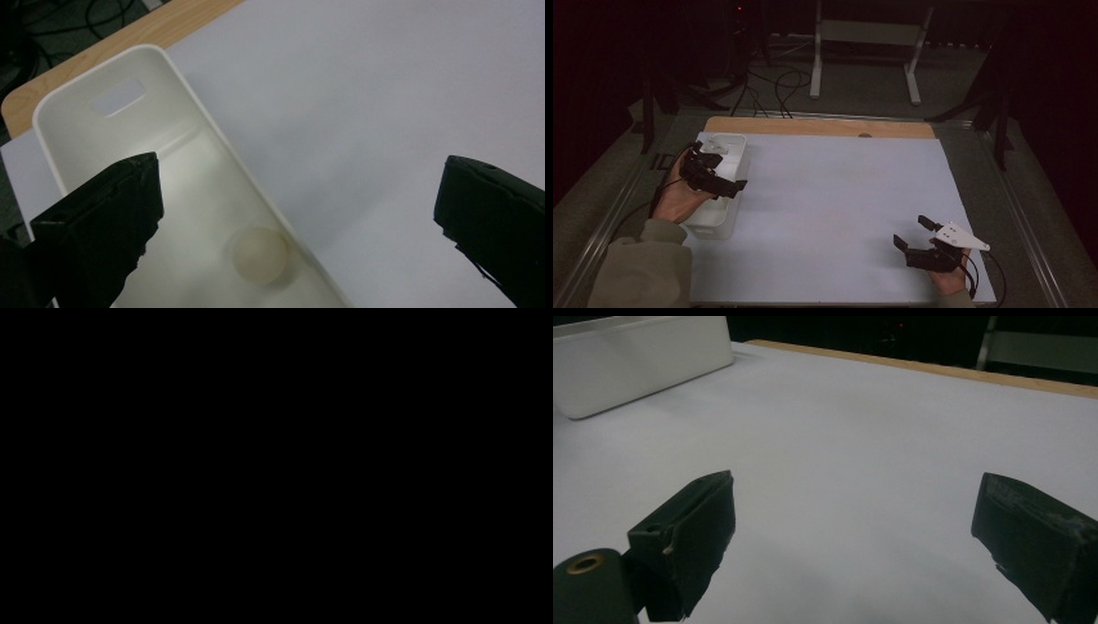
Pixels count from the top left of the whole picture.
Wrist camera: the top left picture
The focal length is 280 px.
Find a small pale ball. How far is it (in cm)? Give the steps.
Pixel: (257, 254)
Opposite edges: (259, 227), (259, 284)
Size in the image = 284 - 227 = 57 px
Actual size: about 4.1 cm
Depth = focal length * actual size / size in the image = 280 * 4.1 / 57 = 20.1 cm
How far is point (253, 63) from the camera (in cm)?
30.6
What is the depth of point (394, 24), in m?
0.309
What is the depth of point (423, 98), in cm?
27.0
